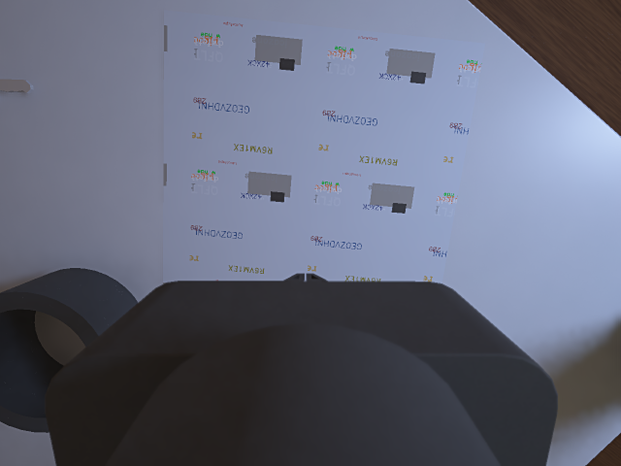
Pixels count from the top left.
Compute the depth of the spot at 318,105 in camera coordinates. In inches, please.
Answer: Roughly 8.6in.
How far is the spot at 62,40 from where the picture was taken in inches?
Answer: Roughly 8.2in.
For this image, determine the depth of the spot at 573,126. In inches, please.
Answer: Roughly 8.7in.
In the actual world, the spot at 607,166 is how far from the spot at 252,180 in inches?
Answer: Roughly 9.9in.
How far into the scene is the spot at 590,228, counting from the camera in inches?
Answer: Roughly 9.2in.
